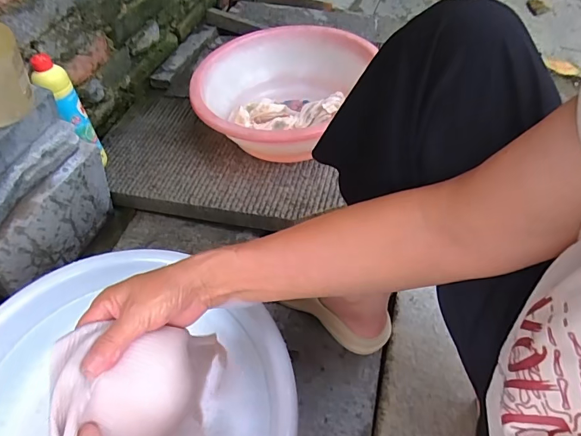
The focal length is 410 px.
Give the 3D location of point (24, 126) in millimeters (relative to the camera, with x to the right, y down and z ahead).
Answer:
(-353, -121, 523)

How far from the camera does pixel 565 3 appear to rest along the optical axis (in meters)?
1.291

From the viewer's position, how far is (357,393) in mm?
626

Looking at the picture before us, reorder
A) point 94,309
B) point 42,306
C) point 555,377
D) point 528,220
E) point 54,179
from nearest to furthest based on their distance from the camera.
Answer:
point 555,377 < point 528,220 < point 94,309 < point 42,306 < point 54,179

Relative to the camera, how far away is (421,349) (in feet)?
2.190

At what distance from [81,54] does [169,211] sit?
333 mm

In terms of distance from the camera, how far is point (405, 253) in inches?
13.65

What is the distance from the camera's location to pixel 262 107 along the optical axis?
76.8 centimetres

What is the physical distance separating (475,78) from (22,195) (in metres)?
0.571

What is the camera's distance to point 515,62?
336 millimetres

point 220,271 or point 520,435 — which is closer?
point 520,435

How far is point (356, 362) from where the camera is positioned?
2.131 feet

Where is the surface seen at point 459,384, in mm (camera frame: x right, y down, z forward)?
(253, 248, 647)

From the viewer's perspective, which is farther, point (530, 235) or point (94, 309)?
point (94, 309)

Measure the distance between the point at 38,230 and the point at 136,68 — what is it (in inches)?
19.51

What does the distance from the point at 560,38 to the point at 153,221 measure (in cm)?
126.5

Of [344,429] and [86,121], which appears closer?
[344,429]

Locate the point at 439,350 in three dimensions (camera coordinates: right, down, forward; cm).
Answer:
(23.4, 20.6, 67.0)

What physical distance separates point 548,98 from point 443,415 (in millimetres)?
469

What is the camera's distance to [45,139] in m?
0.562

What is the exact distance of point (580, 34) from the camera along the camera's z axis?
122.8 cm

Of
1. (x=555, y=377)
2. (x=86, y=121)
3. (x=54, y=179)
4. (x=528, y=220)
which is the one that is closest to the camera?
(x=555, y=377)

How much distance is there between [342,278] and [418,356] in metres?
0.370
